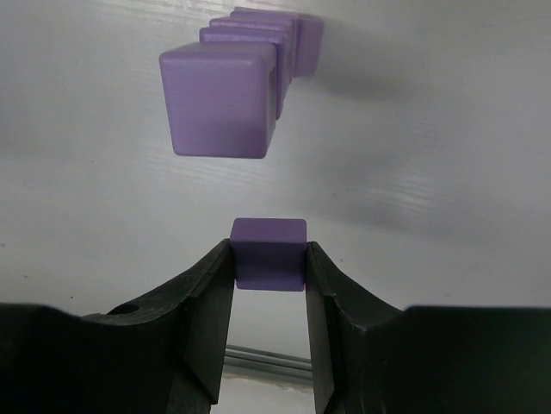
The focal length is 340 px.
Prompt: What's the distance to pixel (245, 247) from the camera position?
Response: 13.4 cm

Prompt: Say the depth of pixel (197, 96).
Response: 9.3 cm

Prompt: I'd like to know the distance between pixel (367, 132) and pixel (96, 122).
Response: 19.0 cm

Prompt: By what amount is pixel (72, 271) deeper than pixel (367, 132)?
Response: 9.0 cm

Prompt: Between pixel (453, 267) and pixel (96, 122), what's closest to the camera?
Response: Pixel (96, 122)

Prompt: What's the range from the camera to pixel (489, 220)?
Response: 25.1 cm

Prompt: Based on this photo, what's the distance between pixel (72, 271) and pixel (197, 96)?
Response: 29.8 cm

